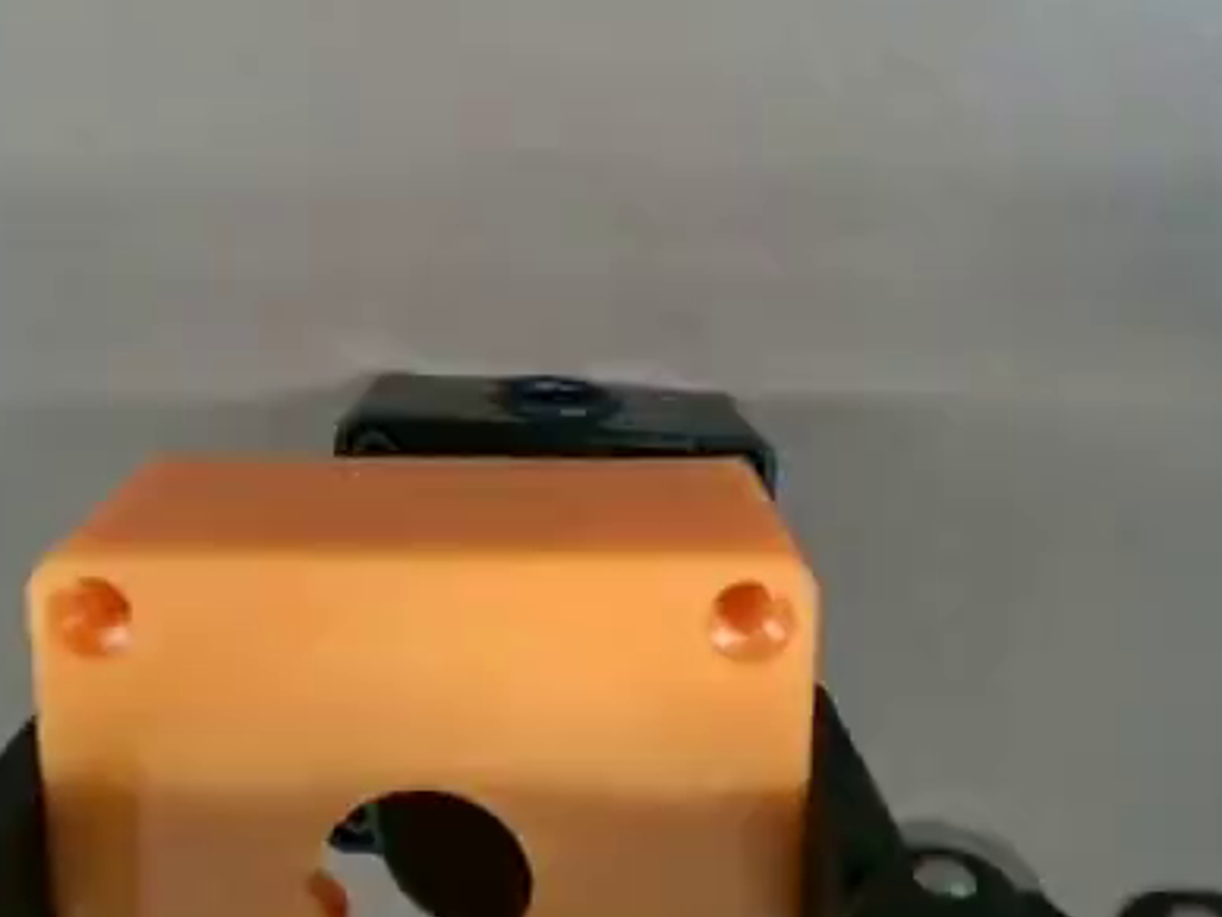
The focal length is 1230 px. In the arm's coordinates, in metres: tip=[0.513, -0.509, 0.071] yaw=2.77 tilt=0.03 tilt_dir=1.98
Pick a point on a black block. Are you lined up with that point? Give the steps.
Black block: at (555, 414)
Going straight down, the gripper lands at: (470, 531)
Error right in the image ≈ 0.015 m
Error up in the image ≈ 0.027 m
Image right, in the arm's axes = (cos(yaw), sin(yaw)) = (cos(2.77), sin(2.77)) = (-0.932, 0.363)
Image up, in the arm's axes = (-sin(yaw), cos(yaw)) = (-0.363, -0.932)
Move = error right × image right + error up × image up = 0.015 × (-0.932, 0.363) + 0.027 × (-0.363, -0.932) = (-0.024, -0.020) m
Goal = tip + move = (0.513, -0.509) + (-0.024, -0.020) = (0.489, -0.529) m
Distance to move = √((-0.024)² + (-0.020)²) = 0.031 m
Lined up (within 0.02 m)? 0.031 ≥ 0.02, so no
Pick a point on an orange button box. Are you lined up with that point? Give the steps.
Orange button box: at (426, 723)
Going straight down, the gripper lands at: (470, 531)
Error right in the image ≈ 0.000 m
Error up in the image ≈ 0.017 m (measured parallel to the ground, though from here the point appears below the landing spot)
Image right, in the arm's axes = (cos(yaw), sin(yaw)) = (cos(2.77), sin(2.77)) = (-0.932, 0.363)
Image up, in the arm's axes = (-sin(yaw), cos(yaw)) = (-0.363, -0.932)
Move = error right × image right + error up × image up = 0.000 × (-0.932, 0.363) + 0.017 × (-0.363, -0.932) = (-0.006, -0.016) m
Goal = tip + move = (0.513, -0.509) + (-0.006, -0.016) = (0.507, -0.525) m
Distance to move = √((-0.006)² + (-0.016)²) = 0.017 m
Lined up (within 0.02 m)? 0.017 < 0.02, so yes
